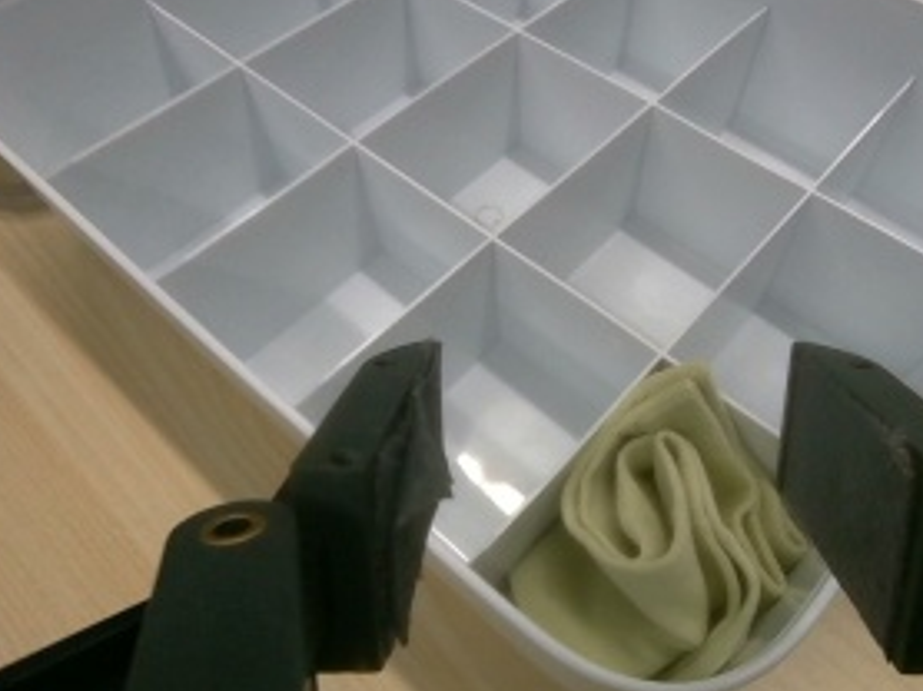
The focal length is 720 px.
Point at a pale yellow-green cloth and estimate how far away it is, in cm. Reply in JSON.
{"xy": [649, 583], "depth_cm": 15.6}
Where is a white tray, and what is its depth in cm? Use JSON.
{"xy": [592, 161], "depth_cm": 23.5}
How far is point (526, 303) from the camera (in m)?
0.222
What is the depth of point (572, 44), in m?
0.298
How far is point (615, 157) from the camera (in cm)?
24.5
